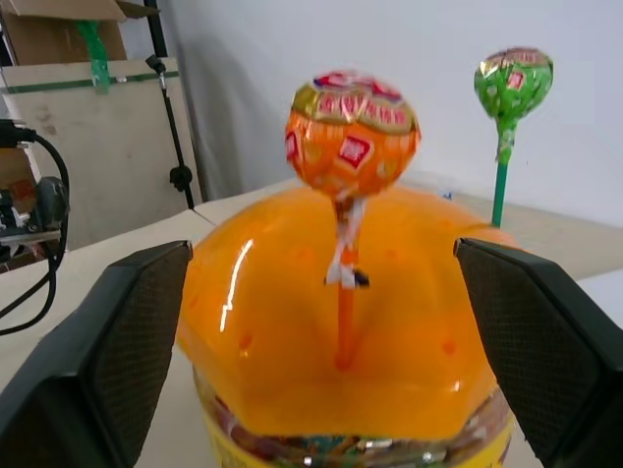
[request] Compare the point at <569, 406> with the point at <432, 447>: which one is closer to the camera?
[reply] The point at <569, 406>.
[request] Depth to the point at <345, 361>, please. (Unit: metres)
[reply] 0.108 m.
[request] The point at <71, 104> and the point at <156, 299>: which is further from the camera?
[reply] The point at <71, 104>.
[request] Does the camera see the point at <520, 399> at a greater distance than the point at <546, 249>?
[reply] No.
